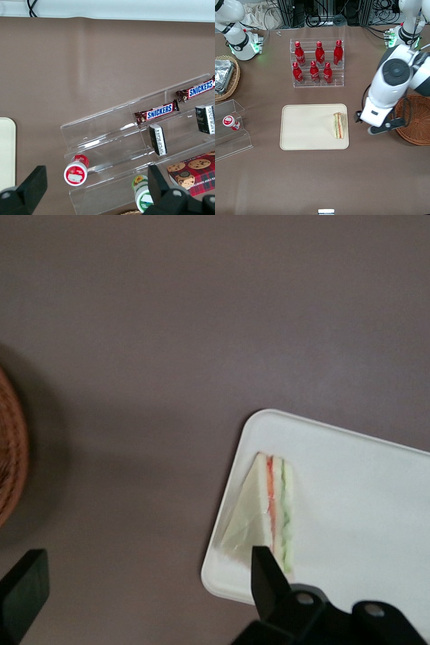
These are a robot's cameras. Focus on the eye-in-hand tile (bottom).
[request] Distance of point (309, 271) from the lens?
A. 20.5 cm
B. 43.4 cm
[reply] B
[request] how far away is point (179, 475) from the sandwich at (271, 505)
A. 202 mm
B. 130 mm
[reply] B
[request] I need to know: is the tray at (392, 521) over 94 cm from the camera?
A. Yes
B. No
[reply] B
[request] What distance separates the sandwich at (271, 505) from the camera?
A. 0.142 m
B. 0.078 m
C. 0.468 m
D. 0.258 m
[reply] C
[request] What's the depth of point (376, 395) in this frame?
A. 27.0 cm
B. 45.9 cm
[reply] B
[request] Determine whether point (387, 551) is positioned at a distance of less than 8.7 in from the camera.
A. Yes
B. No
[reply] B
